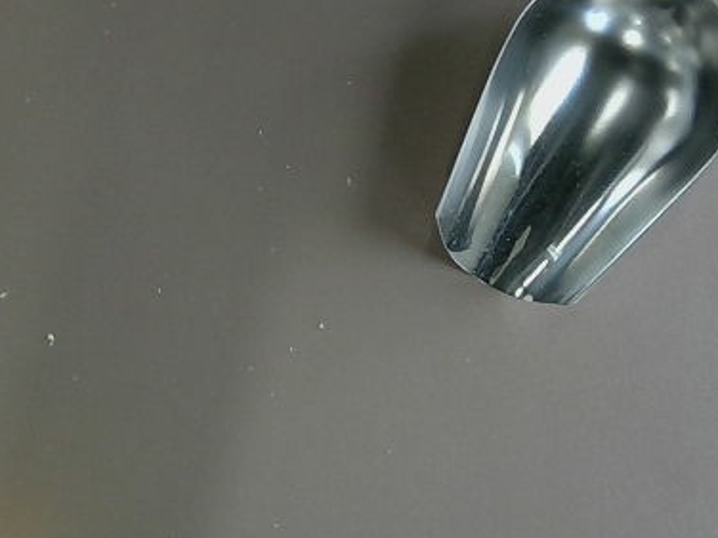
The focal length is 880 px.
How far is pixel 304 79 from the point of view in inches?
14.92

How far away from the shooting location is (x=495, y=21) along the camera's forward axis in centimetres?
37.5

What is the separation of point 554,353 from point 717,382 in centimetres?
7.3

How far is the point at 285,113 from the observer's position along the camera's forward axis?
0.380 meters

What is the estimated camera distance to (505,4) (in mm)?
374

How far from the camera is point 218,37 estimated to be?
379 millimetres

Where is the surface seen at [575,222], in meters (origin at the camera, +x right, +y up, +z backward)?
(0.089, 0.019, -0.357)

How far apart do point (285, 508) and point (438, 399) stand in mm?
79

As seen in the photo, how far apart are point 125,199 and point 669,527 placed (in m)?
0.274

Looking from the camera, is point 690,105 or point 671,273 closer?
point 690,105

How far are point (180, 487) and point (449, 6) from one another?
0.236 meters

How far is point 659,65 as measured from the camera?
0.345 m

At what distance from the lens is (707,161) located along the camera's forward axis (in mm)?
338

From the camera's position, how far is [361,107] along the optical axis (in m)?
0.379

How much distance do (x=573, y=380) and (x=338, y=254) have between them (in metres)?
0.116

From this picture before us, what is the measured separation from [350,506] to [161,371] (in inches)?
3.89

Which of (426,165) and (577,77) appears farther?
(426,165)

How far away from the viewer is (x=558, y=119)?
0.356 meters

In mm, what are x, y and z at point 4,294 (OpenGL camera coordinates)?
(-148, -10, -388)

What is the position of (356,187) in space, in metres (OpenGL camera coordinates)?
(-0.001, 0.035, -0.381)

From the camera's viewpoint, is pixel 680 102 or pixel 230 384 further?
pixel 230 384
